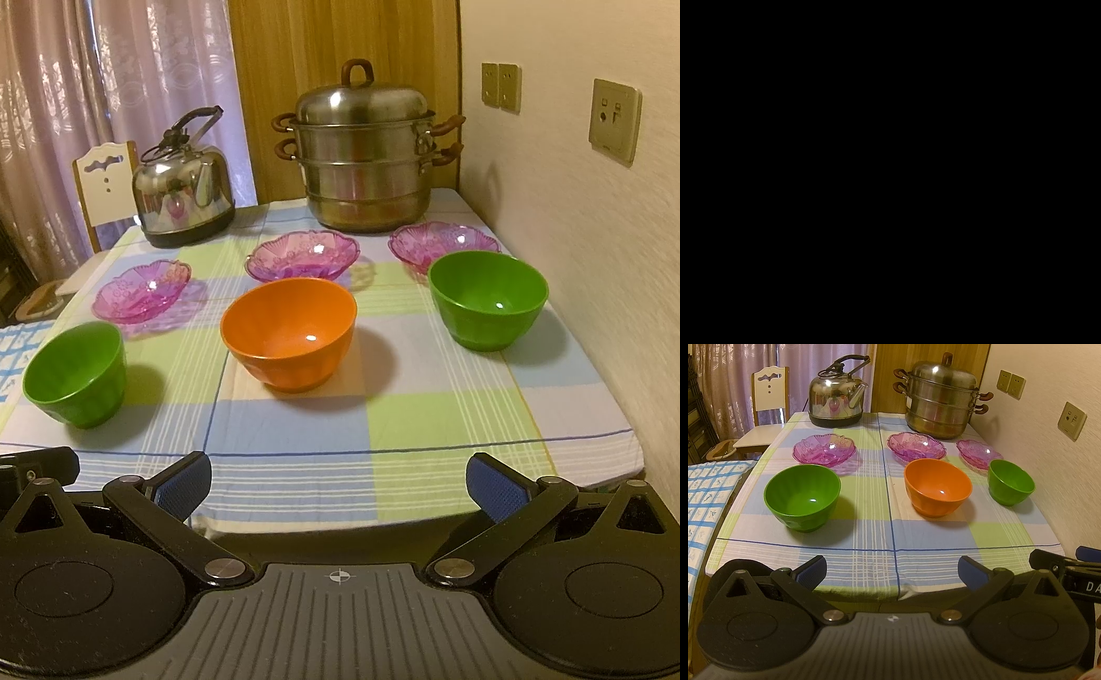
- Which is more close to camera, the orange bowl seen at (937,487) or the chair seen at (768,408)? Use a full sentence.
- Of the orange bowl seen at (937,487) and the chair seen at (768,408), the lower depth value goes to the orange bowl.
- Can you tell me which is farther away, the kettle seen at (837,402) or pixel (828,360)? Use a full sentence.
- Between the kettle seen at (837,402) and pixel (828,360), the object deeper in the scene is pixel (828,360).
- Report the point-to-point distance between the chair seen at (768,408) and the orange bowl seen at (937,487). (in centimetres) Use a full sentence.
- The segment joining the chair seen at (768,408) and the orange bowl seen at (937,487) has a length of 169.0 cm.
